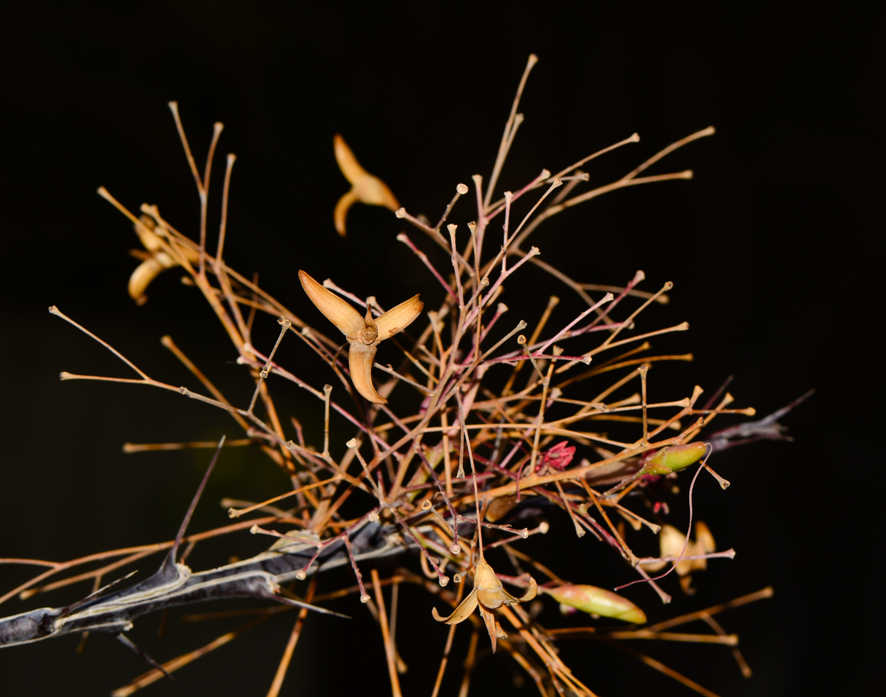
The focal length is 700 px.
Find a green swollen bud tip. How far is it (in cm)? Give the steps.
Position in the image: (673, 459)
Edges: (640, 470), (705, 447)
Size in the image = sqrt((705 - 640)^2 + (470 - 447)^2) = 69 px
Physical size: about 1.2 cm
Distance = focal length * physical size / size in the image = 700 * 1.2 / 69 = 12.2 cm
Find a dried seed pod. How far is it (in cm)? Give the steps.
Position in the image: (361, 330)
Edges: (300, 270), (385, 403)
Size in the image = sqrt((385 - 300)^2 + (403 - 270)^2) = 158 px
Physical size: about 2.5 cm
Distance = focal length * physical size / size in the image = 700 * 2.5 / 158 = 11.1 cm
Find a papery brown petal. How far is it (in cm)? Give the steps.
Position in the image: (332, 307)
Edges: (299, 274), (359, 330)
Size in the image = sqrt((359 - 299)^2 + (330 - 274)^2) = 82 px
Physical size: about 1.3 cm
Distance = focal length * physical size / size in the image = 700 * 1.3 / 82 = 11.1 cm
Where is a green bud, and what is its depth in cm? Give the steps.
Position in the image: (597, 602)
Edges: (540, 587), (645, 615)
Size in the image = sqrt((645 - 540)^2 + (615 - 587)^2) = 109 px
Physical size: about 2.1 cm
Distance = focal length * physical size / size in the image = 700 * 2.1 / 109 = 13.5 cm
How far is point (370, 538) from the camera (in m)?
0.15
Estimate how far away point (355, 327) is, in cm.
11.2
